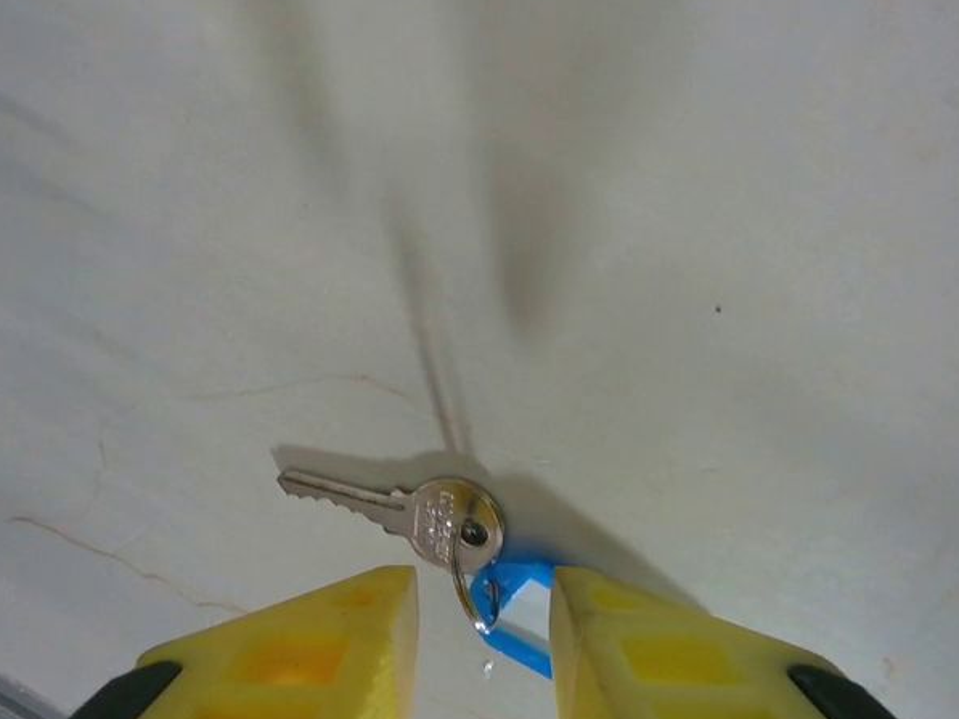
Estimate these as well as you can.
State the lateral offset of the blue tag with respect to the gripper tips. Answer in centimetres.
0.5cm right
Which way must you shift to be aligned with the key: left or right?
left
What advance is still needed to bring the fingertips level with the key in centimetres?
roughly 1.8cm
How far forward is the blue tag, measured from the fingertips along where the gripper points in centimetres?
roughly 1.3cm
